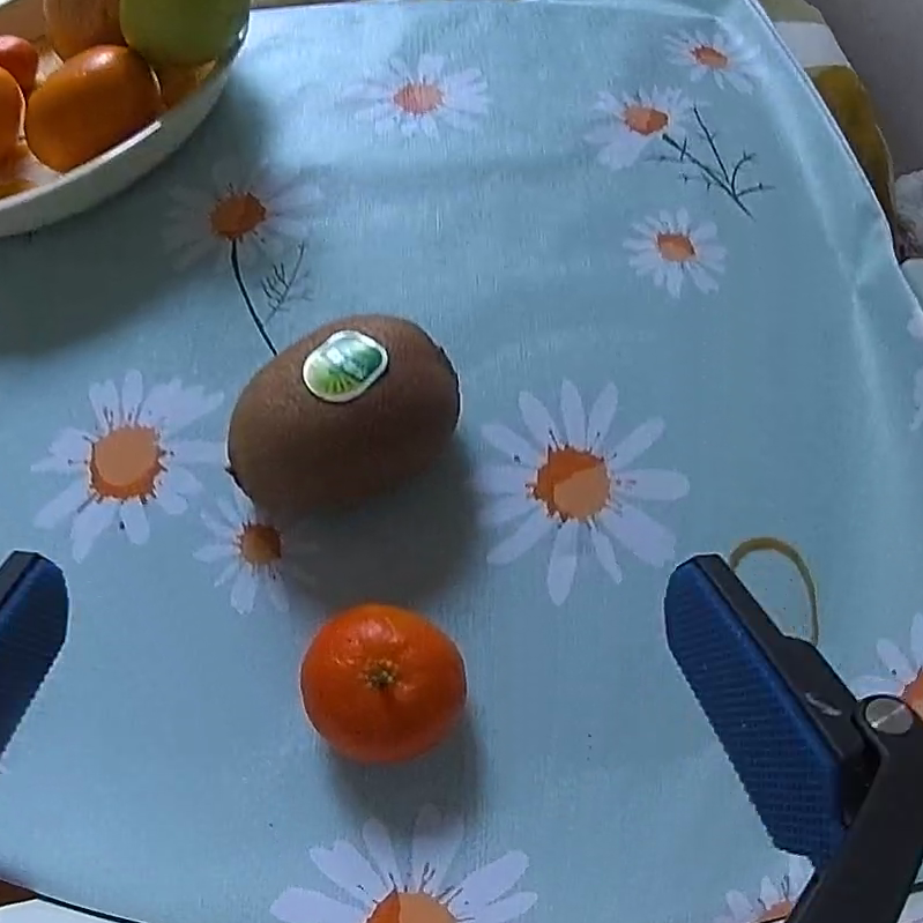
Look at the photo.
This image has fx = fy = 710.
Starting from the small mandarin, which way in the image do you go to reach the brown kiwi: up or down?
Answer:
Up
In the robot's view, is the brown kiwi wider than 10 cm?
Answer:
No
